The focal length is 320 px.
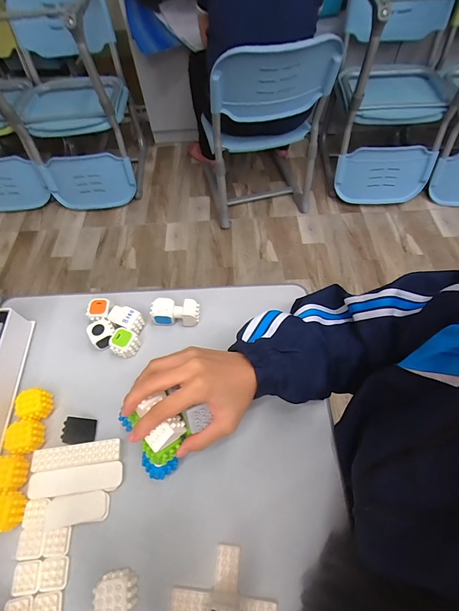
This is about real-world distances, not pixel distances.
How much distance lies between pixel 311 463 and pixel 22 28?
1926mm

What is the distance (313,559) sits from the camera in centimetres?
33.1

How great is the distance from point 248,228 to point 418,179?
0.742m

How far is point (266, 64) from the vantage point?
86.8 cm

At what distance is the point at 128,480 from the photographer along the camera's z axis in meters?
0.373

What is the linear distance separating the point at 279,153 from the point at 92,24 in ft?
3.013

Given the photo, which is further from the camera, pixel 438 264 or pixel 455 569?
pixel 438 264

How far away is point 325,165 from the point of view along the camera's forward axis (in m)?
1.616

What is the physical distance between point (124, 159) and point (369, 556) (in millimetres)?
1477

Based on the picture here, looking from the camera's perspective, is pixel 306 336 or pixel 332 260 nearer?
pixel 306 336

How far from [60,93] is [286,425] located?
1626mm

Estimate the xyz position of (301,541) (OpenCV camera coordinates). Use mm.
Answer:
(77, 253, 338)

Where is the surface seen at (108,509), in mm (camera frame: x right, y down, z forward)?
(-137, 232, 361)

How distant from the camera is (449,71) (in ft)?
4.031

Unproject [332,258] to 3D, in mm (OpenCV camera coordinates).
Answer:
(428, -196, 1316)

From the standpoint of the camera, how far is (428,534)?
20.4 centimetres

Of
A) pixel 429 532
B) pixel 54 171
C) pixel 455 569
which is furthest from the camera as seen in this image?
pixel 54 171

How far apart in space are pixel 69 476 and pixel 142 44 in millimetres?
1541

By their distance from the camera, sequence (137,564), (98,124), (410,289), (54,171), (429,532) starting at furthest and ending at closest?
(54,171) → (98,124) → (410,289) → (137,564) → (429,532)

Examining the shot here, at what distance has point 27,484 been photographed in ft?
1.222

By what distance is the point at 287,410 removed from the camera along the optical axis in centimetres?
41.1

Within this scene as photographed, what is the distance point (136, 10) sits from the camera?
124.5 cm

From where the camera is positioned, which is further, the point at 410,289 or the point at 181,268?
the point at 181,268
